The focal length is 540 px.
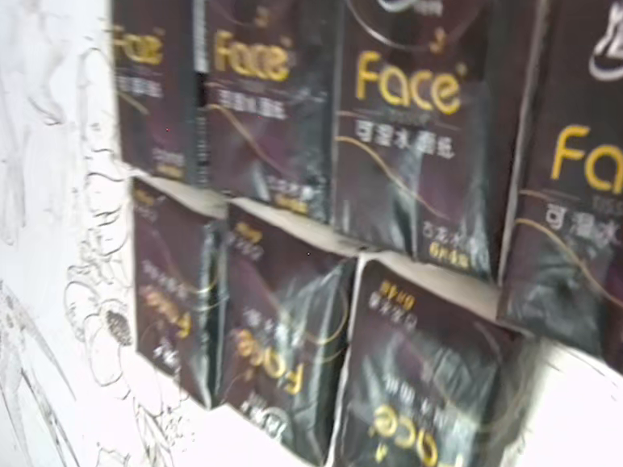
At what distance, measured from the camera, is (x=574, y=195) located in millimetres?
91

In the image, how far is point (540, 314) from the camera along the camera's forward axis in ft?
0.33

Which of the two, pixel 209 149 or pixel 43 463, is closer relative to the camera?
pixel 209 149

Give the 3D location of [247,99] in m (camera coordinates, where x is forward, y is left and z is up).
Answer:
(0.152, 0.014, 0.032)

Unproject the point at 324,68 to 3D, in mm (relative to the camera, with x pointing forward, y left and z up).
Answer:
(130, -4, 35)

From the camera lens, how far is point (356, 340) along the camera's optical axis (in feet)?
0.45

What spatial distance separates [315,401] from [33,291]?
0.754 feet

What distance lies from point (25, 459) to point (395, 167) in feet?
1.20

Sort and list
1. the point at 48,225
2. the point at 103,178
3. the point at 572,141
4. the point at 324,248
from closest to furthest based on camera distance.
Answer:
the point at 572,141 < the point at 324,248 < the point at 103,178 < the point at 48,225

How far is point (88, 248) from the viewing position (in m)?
0.28

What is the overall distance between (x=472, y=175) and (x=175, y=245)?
11.0 centimetres

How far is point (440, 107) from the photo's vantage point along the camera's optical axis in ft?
0.36

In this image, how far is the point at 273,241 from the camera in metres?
0.16

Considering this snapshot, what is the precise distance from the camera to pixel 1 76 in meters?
0.31

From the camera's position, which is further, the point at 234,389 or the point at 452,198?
the point at 234,389

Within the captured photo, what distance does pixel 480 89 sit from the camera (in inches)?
4.03

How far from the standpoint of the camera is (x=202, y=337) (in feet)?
0.62

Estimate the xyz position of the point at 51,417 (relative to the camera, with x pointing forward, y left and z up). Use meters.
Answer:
(0.349, 0.142, -0.100)

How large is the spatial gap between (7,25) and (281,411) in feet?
0.74

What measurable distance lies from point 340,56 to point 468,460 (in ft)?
0.30

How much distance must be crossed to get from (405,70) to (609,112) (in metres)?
0.04

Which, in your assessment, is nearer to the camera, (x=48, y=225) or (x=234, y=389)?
(x=234, y=389)

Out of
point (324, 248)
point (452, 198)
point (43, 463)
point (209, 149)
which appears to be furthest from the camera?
point (43, 463)
